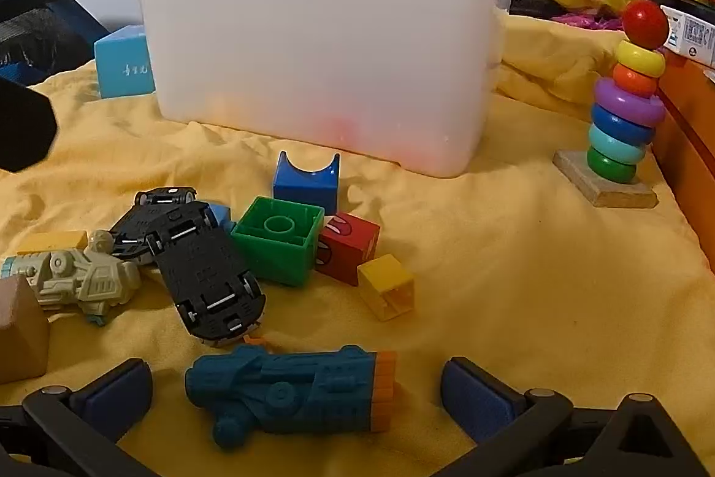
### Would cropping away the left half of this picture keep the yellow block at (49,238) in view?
no

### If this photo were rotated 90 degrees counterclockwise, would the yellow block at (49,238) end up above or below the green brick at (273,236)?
below

